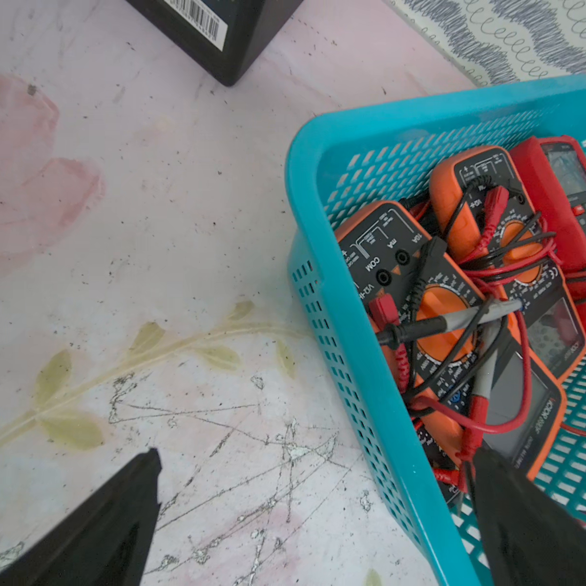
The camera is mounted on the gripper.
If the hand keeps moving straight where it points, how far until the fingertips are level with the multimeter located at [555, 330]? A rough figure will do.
Roughly 144mm ahead of the tips.
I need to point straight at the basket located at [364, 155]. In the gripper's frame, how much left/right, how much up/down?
Move the gripper 24mm to the right and 67mm up.
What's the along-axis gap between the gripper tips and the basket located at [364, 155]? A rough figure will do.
Estimated 117mm.
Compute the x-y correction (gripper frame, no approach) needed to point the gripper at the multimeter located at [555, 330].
Go 181mm to the right and 53mm down.
